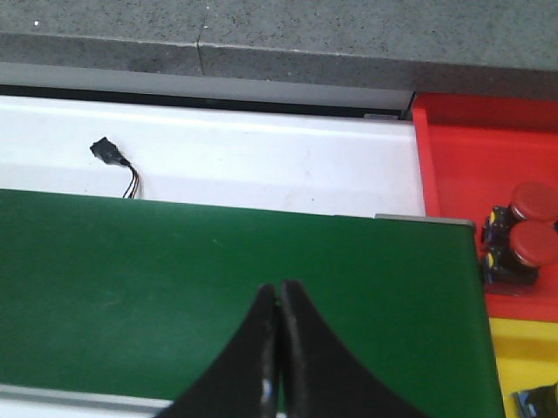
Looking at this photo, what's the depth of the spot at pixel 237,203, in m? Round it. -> Estimated at 0.43 m.
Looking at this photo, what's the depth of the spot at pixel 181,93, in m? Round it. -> Estimated at 0.49 m.
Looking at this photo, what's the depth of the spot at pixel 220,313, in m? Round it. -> Estimated at 0.30 m.
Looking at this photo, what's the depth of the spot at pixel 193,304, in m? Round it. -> Estimated at 0.30 m.
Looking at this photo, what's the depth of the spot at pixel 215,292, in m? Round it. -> Estimated at 0.30 m.
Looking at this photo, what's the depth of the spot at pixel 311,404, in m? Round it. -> Estimated at 0.06 m.
